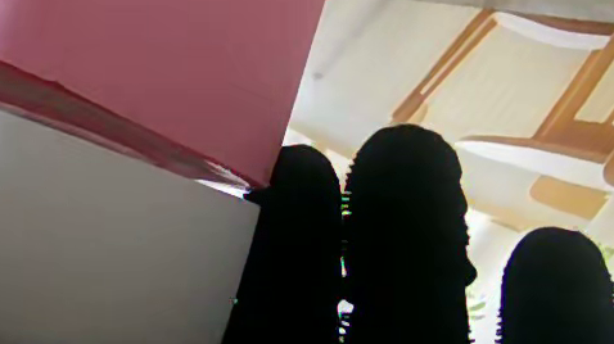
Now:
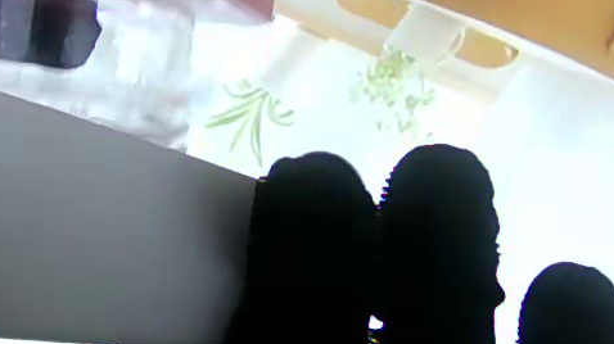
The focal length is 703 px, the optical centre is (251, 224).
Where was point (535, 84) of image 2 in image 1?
out of view
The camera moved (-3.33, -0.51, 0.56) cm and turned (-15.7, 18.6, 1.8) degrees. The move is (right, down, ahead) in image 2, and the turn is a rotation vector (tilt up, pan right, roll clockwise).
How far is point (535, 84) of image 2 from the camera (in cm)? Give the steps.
Same point in image 1: out of view, so can't triangulate
Depth ~ 42.4 cm
